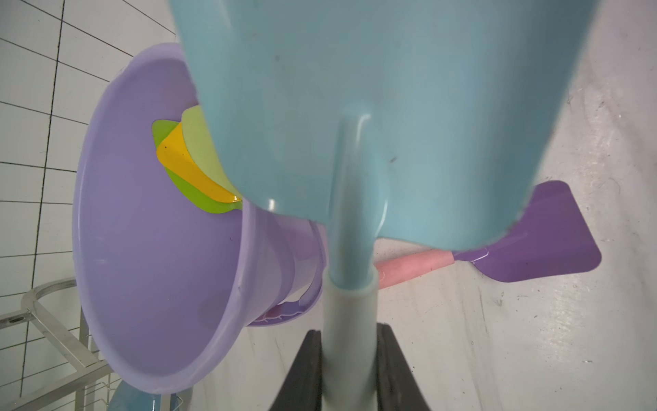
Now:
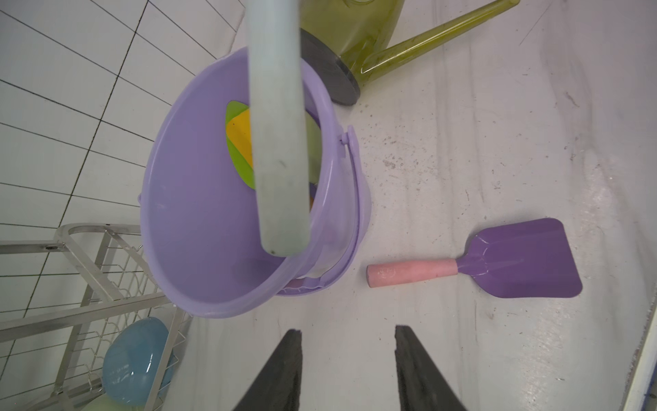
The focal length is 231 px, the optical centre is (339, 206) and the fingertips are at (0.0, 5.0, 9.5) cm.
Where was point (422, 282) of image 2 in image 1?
[417, 278]
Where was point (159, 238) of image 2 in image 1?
[100, 301]
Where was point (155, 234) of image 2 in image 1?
[95, 298]
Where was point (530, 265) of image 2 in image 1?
[537, 240]
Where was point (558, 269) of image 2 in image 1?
[570, 239]
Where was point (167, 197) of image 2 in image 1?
[103, 249]
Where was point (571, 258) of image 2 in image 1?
[583, 222]
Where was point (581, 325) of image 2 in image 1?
[605, 296]
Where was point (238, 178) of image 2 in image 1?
[190, 206]
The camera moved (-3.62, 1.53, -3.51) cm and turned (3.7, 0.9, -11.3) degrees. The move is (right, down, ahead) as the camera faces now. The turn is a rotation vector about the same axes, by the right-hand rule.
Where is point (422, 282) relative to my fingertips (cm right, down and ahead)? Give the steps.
Match in image 1: (417, 278)
Lens distortion: small
With the camera's turn undone = (417, 278) rotated by (-3.7, -0.9, 11.3) degrees = (397, 308)
Parallax in y = 308 - 282 = 26 px
Pixels from centre = 308 - 206 = 102 px
Depth = (focal length · move down - pixels from centre · move ahead) / parallax = (231 · 1.53 - 102 · (-3.51)) / 26 = (353.43 - (-358.02)) / 26 = 711.45 / 26 = 27.4 cm
Right of the camera ≈ 9.8 cm
Down from the camera ≈ 8.3 cm
From the fingertips = (right, down, depth) - fingertips = (9.8, 8.3, 27.4) - (0.0, 5.0, 9.5) = (9.8, 3.3, 17.9) cm
Would closing now pinch that exact spot? no
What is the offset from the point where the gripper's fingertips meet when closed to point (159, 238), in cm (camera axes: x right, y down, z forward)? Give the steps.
Match in image 1: (100, 301)
Lens distortion: small
With the camera's turn undone = (100, 301) rotated by (-3.7, -0.9, 11.3) degrees = (71, 269)
Parallax in x = 71 - 159 = -88 px
Pixels from centre = 71 - 339 = -268 px
Depth = (focal length · move right - pixels from centre · move ahead) / parallax = (231 · (-3.62) - (-268) · (-3.51)) / (-88) = (-836.22 - 940.68) / (-88) = -1776.9 / (-88) = 20.2 cm
Right of the camera ≈ -15.9 cm
Down from the camera ≈ 2.6 cm
From the fingertips = (right, down, depth) - fingertips = (-15.9, 2.6, 20.2) - (0.0, 5.0, 9.5) = (-15.9, -2.4, 10.7) cm
Would closing now pinch that exact spot? no
